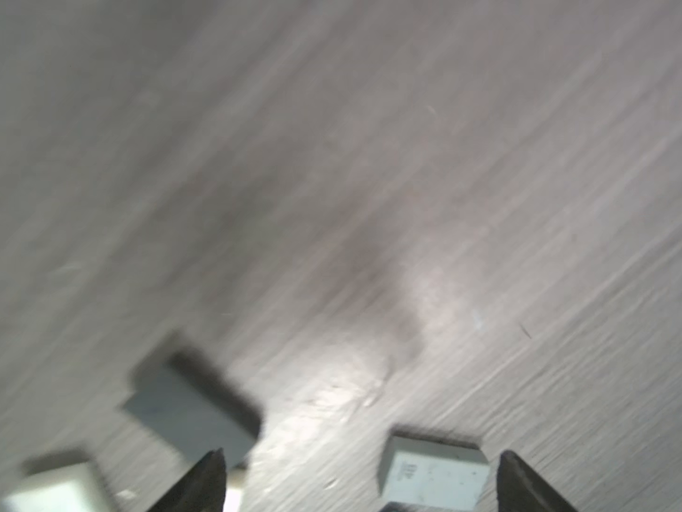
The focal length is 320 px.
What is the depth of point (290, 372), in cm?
12.6
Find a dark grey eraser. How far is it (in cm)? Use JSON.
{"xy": [192, 413], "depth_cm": 11.9}
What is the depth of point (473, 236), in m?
0.12
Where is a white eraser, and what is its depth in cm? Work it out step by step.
Position in the image: (431, 474)
Endpoints: (380, 467), (485, 483)
Apparent size = sqrt((485 - 380)**2 + (483 - 467)**2) = 106 px
True size ~ 4.7 cm
Depth = focal length * true size / apparent size = 320 * 4.7 / 106 = 14.2 cm
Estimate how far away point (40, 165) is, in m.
0.10
